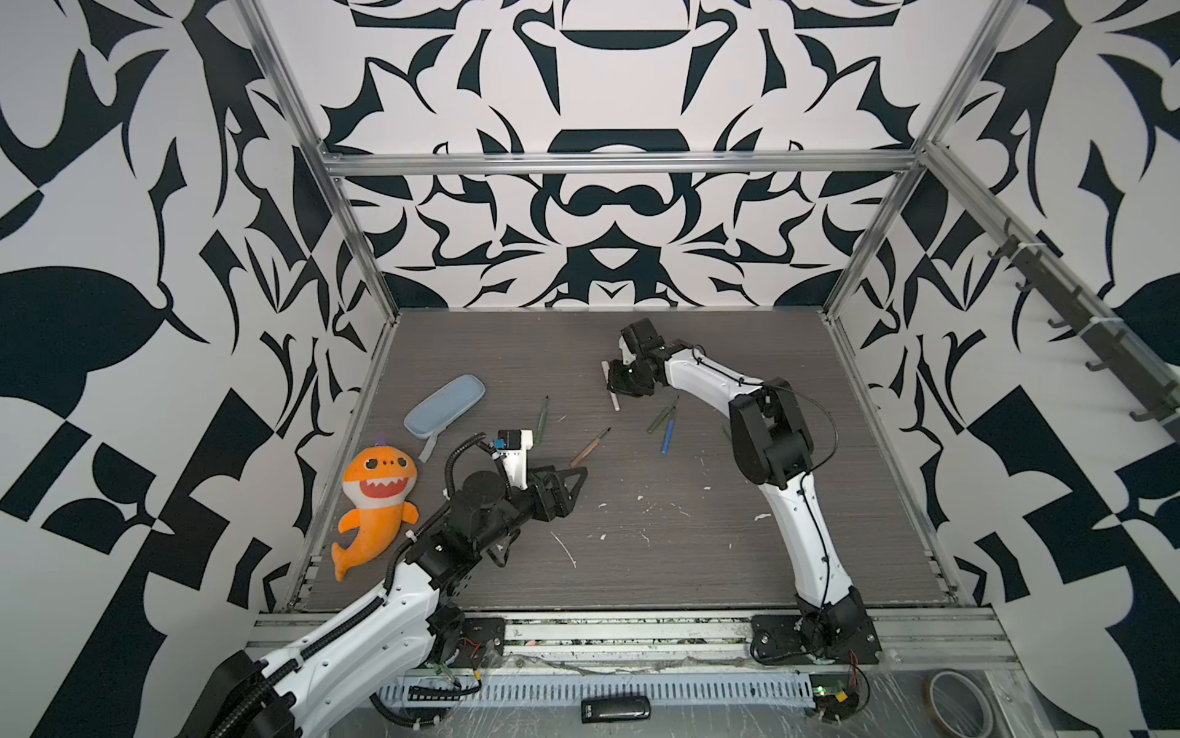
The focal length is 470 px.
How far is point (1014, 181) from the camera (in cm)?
75.4
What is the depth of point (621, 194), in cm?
104.2
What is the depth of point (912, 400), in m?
0.976
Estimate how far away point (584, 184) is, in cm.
102.3
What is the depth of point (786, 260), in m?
1.190
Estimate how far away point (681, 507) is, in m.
0.904
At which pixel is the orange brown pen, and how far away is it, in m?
(594, 443), 0.981 m
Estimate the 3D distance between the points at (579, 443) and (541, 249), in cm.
49.6
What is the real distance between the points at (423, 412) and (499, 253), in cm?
42.6
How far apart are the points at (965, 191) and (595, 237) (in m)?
0.717
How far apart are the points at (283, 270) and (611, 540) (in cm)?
79.0
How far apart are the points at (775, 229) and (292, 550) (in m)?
1.239
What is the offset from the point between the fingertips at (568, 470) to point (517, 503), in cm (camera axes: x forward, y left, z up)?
-10.2, 7.0, -2.6
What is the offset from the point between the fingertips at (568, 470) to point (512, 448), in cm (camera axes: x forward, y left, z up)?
-8.6, 8.1, 5.4
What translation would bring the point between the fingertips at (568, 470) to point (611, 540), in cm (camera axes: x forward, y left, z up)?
7.0, -7.6, -14.6
